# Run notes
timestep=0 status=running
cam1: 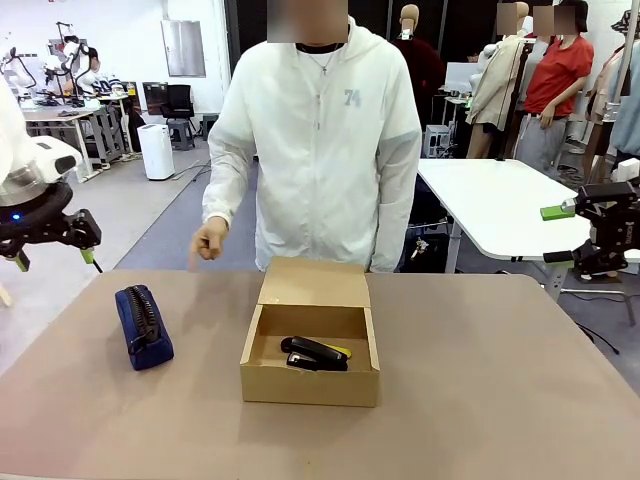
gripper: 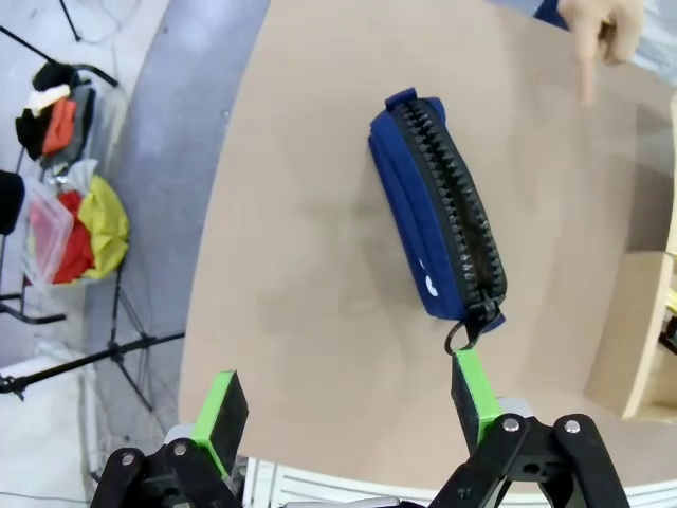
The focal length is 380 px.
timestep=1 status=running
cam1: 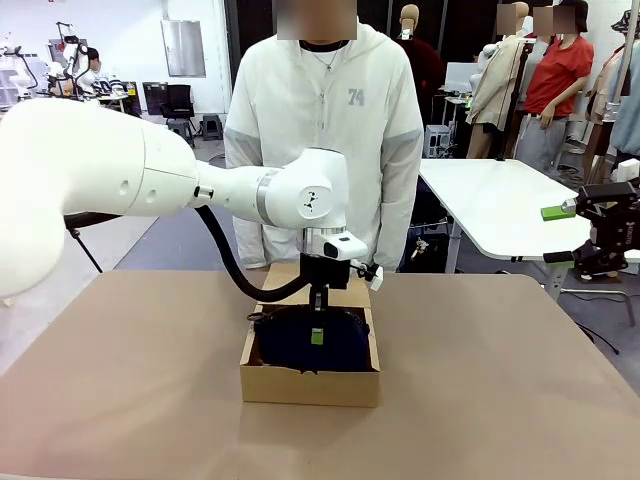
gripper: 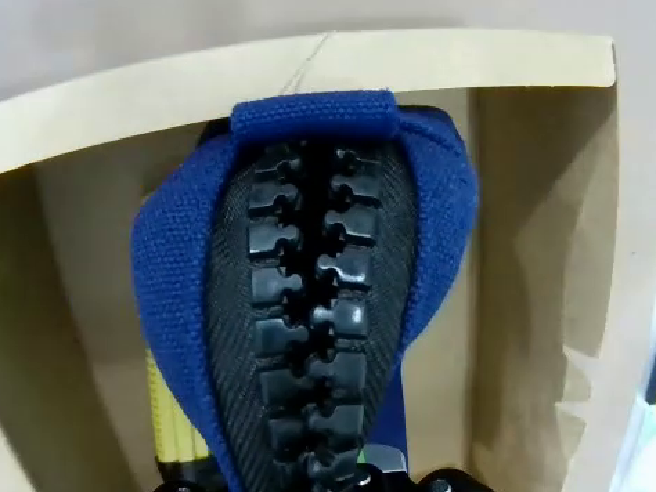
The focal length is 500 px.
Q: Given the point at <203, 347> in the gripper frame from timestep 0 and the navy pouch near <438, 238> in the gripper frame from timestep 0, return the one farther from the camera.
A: The point at <203, 347> in the gripper frame from timestep 0
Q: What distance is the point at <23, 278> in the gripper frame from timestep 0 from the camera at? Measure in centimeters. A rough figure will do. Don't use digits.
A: One hundred eleven centimetres
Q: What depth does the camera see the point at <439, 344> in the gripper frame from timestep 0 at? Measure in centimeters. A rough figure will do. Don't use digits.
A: Thirty-nine centimetres
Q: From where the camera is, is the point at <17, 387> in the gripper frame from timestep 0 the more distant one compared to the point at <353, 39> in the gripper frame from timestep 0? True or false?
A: True
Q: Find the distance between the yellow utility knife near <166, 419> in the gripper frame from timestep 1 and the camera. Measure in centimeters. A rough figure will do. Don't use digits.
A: Twenty centimetres
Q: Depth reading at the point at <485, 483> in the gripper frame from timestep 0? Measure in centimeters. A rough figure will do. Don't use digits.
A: Seven centimetres
